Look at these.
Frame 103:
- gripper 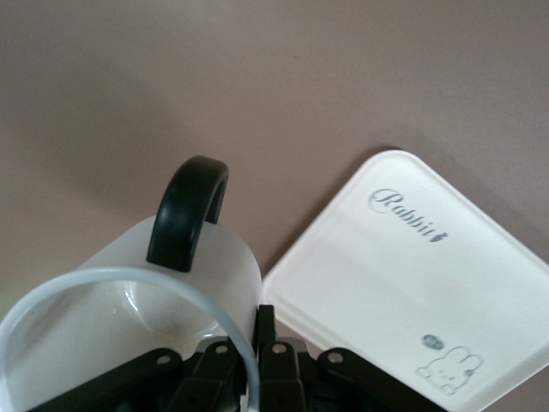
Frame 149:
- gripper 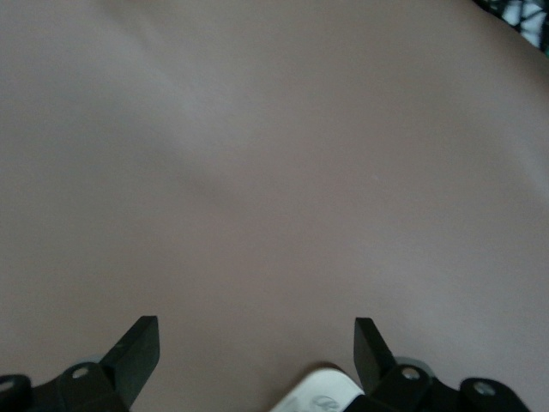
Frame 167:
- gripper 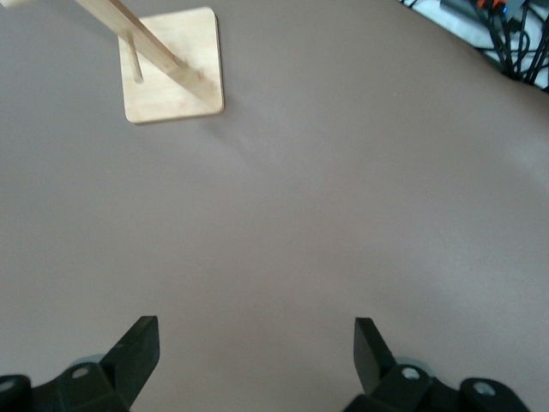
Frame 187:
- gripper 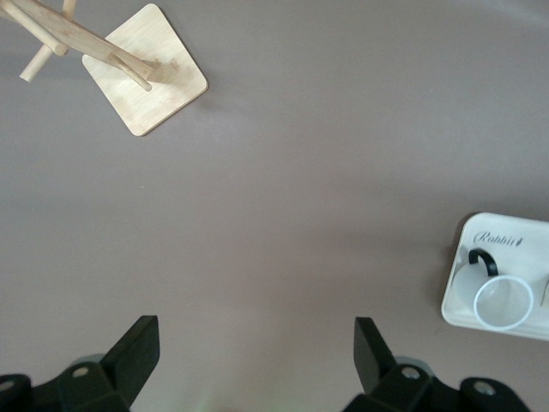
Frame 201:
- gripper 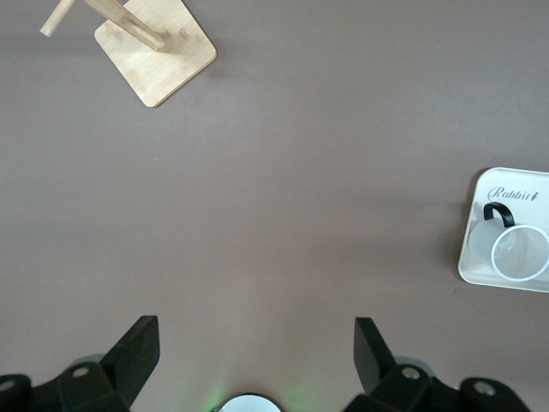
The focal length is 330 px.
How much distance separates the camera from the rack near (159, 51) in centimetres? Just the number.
58.0

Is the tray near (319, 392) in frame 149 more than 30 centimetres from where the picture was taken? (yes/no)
Yes

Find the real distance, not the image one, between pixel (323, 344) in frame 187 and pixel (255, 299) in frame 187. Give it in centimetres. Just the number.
16.5

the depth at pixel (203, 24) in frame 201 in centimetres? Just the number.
57.7

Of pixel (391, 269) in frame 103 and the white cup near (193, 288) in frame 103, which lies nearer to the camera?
white cup near (193, 288) in frame 103

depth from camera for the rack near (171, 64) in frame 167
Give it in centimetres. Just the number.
50.2

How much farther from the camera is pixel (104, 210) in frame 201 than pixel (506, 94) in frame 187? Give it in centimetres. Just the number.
8.8

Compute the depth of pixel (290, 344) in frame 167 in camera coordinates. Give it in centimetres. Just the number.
52.3

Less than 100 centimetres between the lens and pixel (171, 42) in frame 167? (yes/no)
Yes

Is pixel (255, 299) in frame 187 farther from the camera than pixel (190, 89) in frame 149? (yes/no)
Yes

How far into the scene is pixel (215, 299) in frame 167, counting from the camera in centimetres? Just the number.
53.5

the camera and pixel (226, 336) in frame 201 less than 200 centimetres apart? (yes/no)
Yes

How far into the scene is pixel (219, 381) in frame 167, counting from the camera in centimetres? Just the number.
53.8

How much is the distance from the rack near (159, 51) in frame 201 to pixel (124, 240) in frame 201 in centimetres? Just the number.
36.0

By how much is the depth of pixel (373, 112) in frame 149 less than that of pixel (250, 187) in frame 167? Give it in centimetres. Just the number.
12.5

